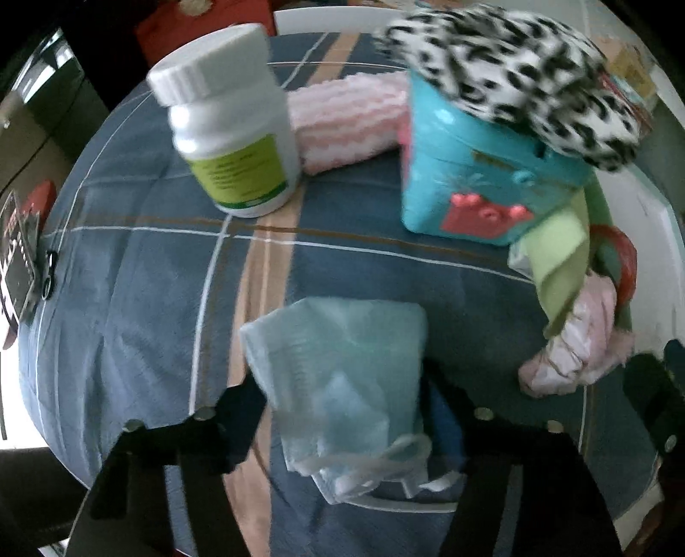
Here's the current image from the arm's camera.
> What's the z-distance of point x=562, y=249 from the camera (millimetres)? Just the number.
86
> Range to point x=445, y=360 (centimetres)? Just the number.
11.6
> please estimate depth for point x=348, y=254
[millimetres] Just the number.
133
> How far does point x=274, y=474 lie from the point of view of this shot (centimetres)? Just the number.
10.3
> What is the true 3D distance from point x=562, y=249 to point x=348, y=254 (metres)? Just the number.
0.107
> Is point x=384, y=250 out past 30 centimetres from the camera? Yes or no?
No.
